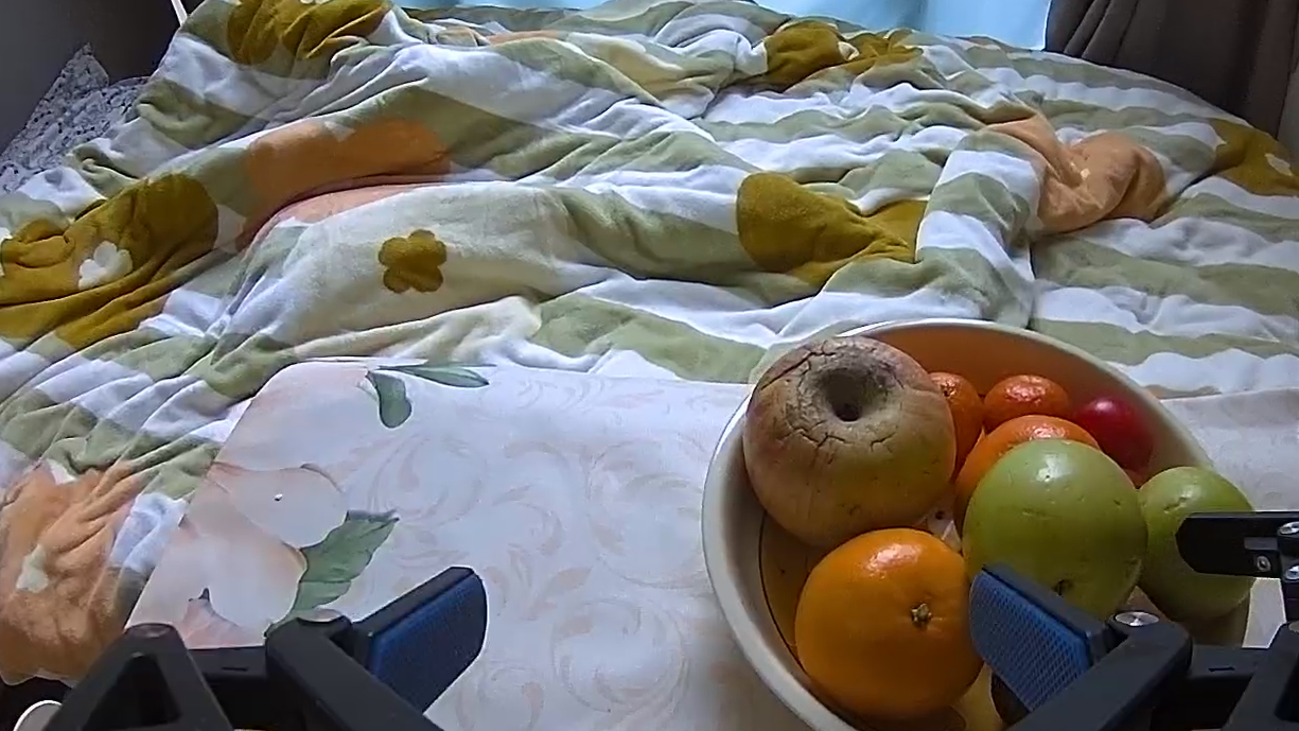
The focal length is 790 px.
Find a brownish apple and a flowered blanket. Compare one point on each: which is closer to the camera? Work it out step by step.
Brownish apple: at (847, 422), depth ~ 24.4 cm
Flowered blanket: at (677, 178), depth ~ 72.9 cm
Depths: 24.4 < 72.9
Answer: brownish apple
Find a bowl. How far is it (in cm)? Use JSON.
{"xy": [759, 571], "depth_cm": 25.9}
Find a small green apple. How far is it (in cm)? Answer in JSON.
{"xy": [1054, 514], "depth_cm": 19.4}
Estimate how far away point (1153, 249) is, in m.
0.747
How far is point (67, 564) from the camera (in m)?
0.470
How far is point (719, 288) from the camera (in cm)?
69.0
